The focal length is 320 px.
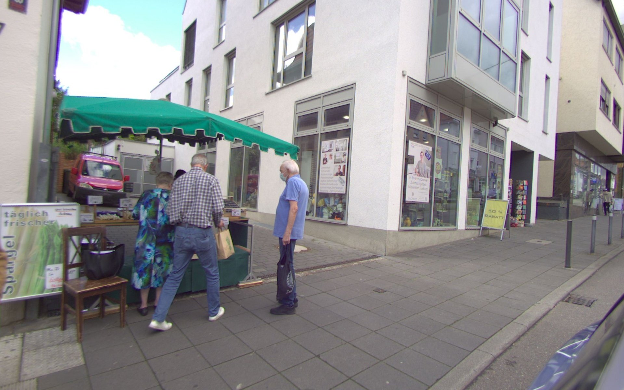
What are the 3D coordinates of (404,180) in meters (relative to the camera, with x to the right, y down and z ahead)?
(2.18, -0.23, 7.24)

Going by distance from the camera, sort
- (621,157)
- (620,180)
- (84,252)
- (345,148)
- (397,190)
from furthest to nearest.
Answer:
(620,180), (621,157), (345,148), (397,190), (84,252)

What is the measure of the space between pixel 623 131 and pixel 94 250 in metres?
28.2

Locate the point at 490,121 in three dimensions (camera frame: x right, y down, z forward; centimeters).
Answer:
(571, -212, 1008)

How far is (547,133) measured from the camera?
13840 mm

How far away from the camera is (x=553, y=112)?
46.9 feet

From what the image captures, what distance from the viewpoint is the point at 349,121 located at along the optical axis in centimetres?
803

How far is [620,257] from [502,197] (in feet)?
9.82

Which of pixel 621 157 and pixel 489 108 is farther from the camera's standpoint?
pixel 621 157

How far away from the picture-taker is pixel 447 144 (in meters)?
44.1

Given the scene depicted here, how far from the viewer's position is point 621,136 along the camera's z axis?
65.3ft

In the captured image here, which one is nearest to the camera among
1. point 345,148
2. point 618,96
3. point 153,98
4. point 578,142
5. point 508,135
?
point 153,98

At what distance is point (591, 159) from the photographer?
19.1 m

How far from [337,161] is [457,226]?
3.79 metres

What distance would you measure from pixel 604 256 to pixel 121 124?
32.0 feet

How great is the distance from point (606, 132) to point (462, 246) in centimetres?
1558

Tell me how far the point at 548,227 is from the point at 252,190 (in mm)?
11290

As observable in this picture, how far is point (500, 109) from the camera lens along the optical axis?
945 centimetres

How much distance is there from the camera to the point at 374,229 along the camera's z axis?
7.21 metres

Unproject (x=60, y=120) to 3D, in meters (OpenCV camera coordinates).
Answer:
(-2.26, -0.63, 2.96)

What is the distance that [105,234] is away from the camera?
3.44 metres

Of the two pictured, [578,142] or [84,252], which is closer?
[84,252]

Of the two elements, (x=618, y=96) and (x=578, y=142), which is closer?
(x=578, y=142)
